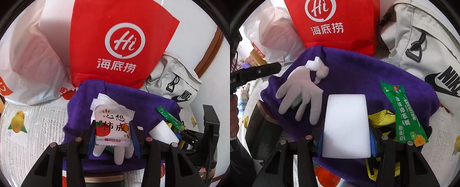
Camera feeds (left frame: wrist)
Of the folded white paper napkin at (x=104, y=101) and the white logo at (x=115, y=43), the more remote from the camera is the folded white paper napkin.
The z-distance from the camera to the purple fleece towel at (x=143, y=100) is 10.7 in.
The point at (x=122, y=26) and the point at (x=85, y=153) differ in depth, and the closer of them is the point at (x=85, y=153).
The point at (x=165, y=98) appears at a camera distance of 11.1 in.
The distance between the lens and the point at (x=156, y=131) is 7.3 in.
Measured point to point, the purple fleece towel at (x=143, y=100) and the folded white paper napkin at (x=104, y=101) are 5.2 in apart.
